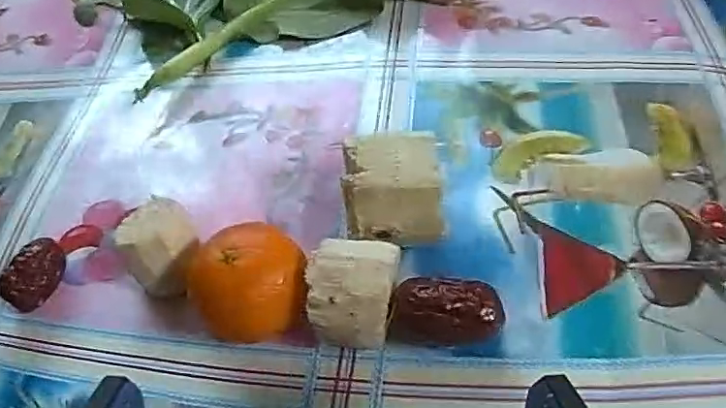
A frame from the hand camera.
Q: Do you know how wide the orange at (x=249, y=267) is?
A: 3.3 cm
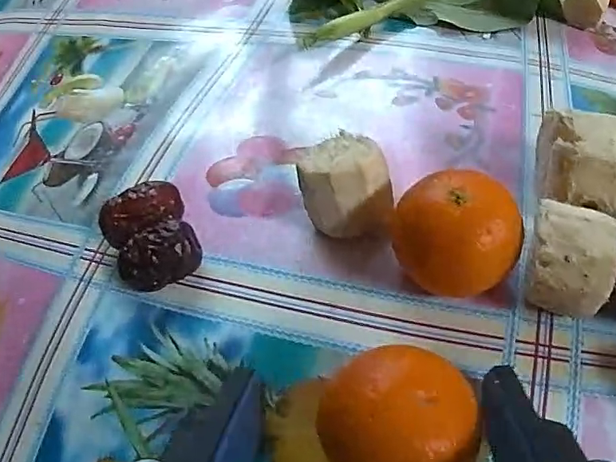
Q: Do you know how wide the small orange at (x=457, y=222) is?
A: 3.4 cm
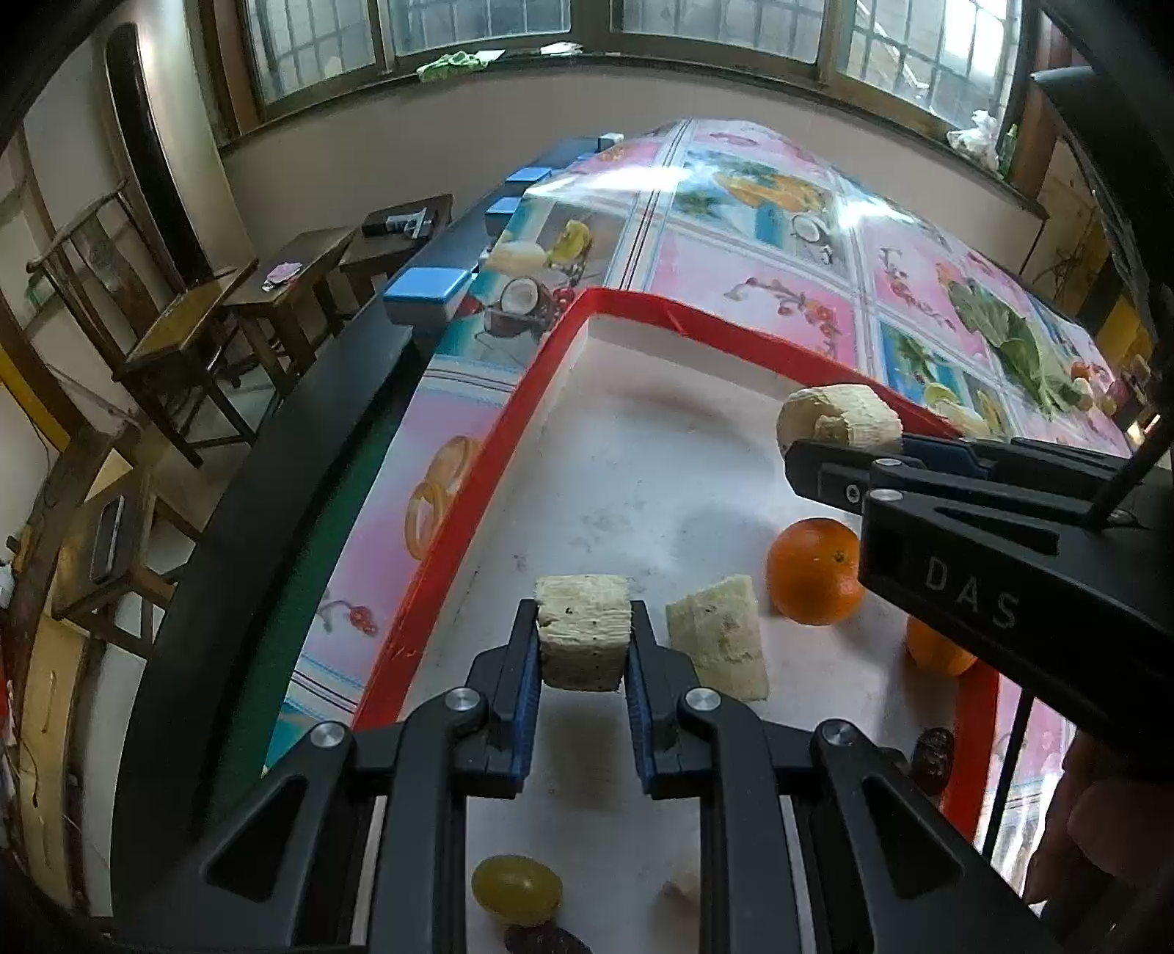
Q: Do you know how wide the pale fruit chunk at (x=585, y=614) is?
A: 2.0 cm
